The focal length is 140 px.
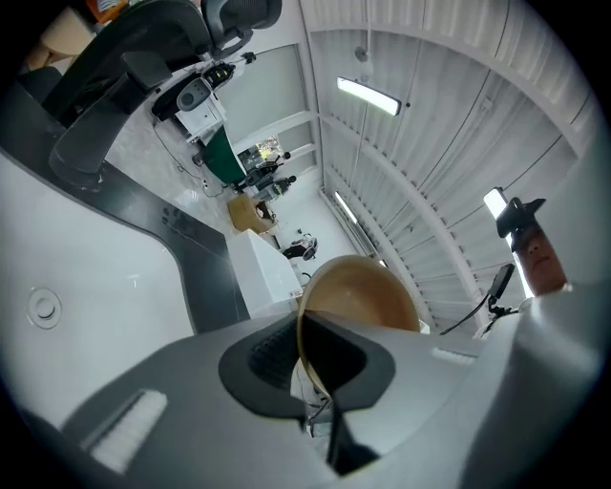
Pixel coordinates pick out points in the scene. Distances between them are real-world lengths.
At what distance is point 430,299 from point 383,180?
2.69 meters

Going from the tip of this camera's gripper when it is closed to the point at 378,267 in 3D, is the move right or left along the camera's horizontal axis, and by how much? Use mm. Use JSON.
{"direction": "right", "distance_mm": 70}

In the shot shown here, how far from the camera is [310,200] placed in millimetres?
4750

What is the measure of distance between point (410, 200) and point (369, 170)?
1156mm

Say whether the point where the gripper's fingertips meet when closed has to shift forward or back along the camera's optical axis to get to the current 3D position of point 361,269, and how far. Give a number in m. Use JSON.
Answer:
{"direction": "forward", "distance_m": 0.027}

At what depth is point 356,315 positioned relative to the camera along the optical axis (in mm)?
137

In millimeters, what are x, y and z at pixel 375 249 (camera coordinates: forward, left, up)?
(3756, -2052, -252)

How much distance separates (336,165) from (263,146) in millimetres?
2041

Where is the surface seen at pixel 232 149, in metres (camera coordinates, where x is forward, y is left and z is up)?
(2.267, 1.288, 1.697)

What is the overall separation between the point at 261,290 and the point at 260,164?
3.27m

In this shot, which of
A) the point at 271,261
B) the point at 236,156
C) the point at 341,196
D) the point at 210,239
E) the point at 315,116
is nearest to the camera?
the point at 210,239

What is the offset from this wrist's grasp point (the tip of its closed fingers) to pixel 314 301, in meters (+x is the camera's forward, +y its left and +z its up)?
(0.018, -0.004, -0.003)

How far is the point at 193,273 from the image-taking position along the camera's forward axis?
0.25m

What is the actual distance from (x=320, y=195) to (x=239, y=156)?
2.79m

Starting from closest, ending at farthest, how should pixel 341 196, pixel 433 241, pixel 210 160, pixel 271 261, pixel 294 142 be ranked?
1. pixel 271 261
2. pixel 433 241
3. pixel 210 160
4. pixel 294 142
5. pixel 341 196

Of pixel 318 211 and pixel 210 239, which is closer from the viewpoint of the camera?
pixel 210 239

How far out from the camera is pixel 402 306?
126 millimetres

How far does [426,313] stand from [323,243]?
328.4 cm

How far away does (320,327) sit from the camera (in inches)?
3.36

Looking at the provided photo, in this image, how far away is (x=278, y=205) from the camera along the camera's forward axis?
471.0 cm

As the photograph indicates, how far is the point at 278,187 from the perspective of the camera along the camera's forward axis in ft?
12.53

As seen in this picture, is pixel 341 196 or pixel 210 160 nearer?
pixel 210 160

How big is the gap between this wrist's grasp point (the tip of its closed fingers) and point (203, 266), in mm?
292

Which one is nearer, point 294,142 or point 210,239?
point 210,239

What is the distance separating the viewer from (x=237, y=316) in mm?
306

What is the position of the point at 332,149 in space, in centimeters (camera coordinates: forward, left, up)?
(345.2, -82.4, 245.1)

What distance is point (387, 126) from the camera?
163.7 centimetres
